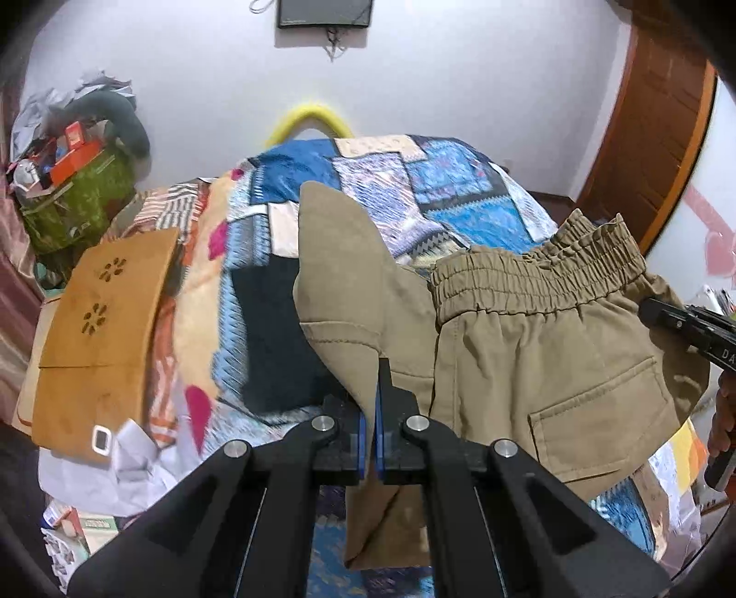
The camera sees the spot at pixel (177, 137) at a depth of 988 millimetres.
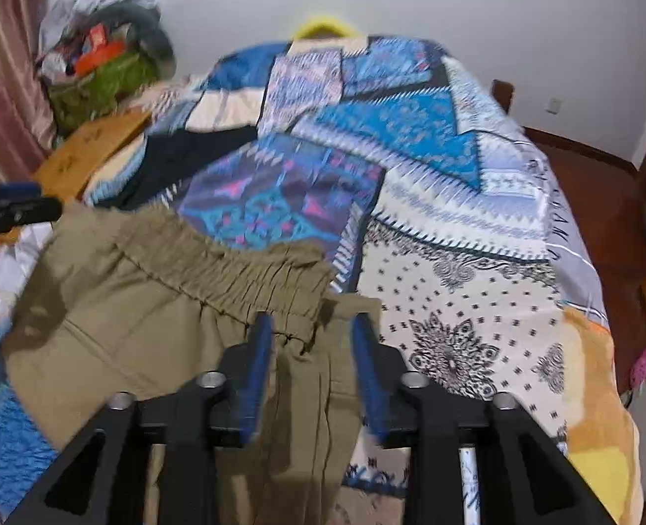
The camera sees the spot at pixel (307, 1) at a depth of 1028 millimetres.
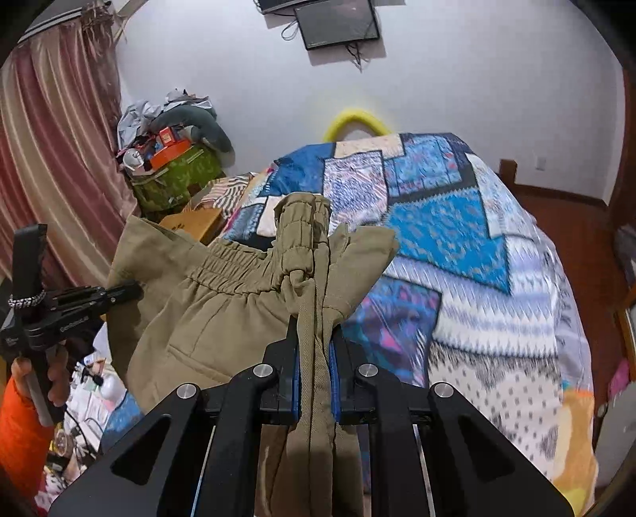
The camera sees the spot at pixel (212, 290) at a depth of 194 millimetres.
